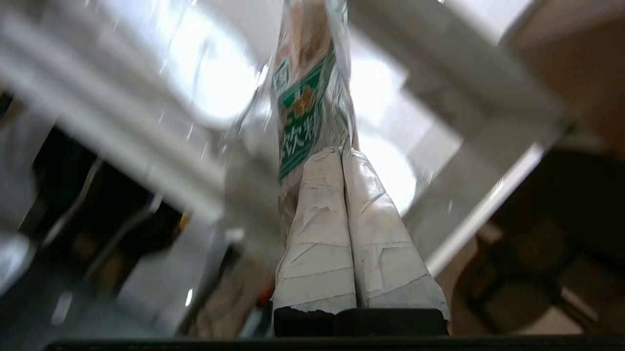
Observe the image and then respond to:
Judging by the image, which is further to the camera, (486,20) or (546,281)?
(546,281)

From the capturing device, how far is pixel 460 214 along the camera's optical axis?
0.380 meters

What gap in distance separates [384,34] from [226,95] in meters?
0.245

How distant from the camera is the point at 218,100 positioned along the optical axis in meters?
0.438

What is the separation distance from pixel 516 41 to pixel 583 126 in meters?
0.096

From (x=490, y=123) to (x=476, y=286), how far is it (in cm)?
71.4

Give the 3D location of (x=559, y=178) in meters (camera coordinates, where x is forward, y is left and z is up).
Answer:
(0.899, -0.714, -0.007)

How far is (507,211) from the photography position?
92.2cm

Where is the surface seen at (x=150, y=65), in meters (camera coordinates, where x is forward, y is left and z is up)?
(0.448, 0.237, 0.160)

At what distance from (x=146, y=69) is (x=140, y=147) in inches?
8.38

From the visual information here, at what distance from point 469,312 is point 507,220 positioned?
1.051 ft

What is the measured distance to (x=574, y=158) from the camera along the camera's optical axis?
905 millimetres

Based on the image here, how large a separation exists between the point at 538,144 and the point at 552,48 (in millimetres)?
147

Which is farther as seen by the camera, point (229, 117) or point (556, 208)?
point (556, 208)

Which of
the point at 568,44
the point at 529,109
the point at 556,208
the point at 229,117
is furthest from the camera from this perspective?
the point at 556,208

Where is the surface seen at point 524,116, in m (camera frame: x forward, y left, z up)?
(0.353, -0.240, 0.068)

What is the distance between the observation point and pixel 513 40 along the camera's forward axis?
25.6 centimetres

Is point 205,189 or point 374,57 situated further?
point 374,57

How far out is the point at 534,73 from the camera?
0.254 m

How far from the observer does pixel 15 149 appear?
629 millimetres

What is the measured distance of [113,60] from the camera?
0.464 m

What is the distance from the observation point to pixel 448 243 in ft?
1.187

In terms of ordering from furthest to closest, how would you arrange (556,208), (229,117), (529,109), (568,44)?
(556,208) > (229,117) > (529,109) > (568,44)
